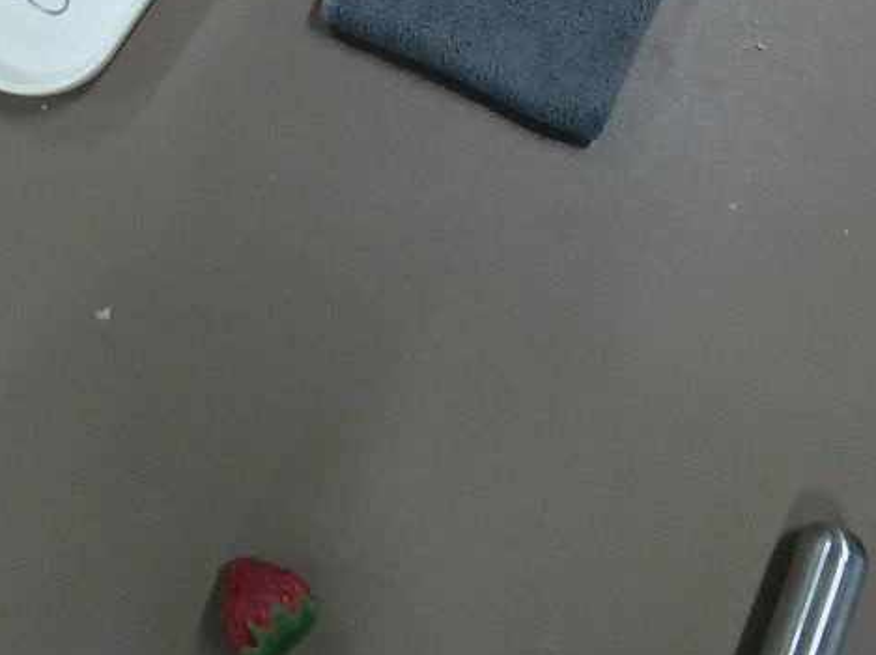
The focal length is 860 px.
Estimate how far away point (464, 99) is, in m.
0.342
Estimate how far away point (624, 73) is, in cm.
33.4
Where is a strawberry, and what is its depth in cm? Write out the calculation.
Position in the image: (269, 607)
Edge pixels: (221, 610), (316, 610)
Span in the image = 316 − 221 = 95 px
Actual span ≈ 3.2 cm
Depth = focal length × actual span / span in the image = 860 × 3.2 / 95 = 29.0 cm
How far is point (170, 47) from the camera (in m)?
0.338
